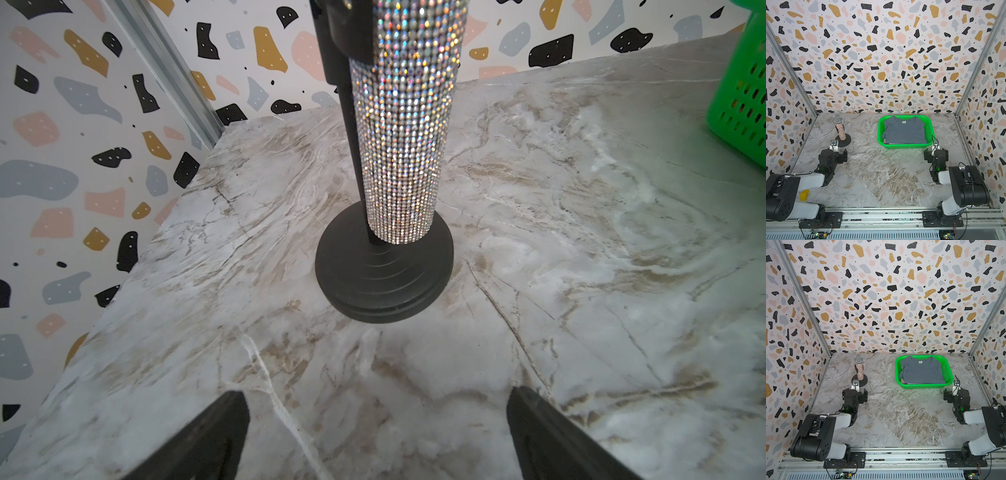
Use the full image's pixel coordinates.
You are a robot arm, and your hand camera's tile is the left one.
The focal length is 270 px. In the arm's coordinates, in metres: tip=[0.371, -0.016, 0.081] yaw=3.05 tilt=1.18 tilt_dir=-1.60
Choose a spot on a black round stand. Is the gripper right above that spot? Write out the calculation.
Black round stand: at (383, 270)
Spot straight below the gripper: (398, 432)
Gap right in the image ~ -0.004 m
Gap up in the image ~ 0.088 m
Image right, in the arm's axes = (cos(yaw), sin(yaw)) = (cos(3.05), sin(3.05)) = (-0.996, 0.091)
Image up, in the arm's axes = (-sin(yaw), cos(yaw)) = (-0.091, -0.996)
Move = gap right * image right + gap up * image up = -0.004 * (-0.996, 0.091) + 0.088 * (-0.091, -0.996) = (-0.004, -0.088) m
Target = tip + move = (0.371, -0.016) + (-0.004, -0.088) = (0.367, -0.104) m
Distance to move = sqrt((-0.004)**2 + (-0.088)**2) = 0.088 m
Lined up (within 0.02 m)? 0.088 >= 0.02, so no
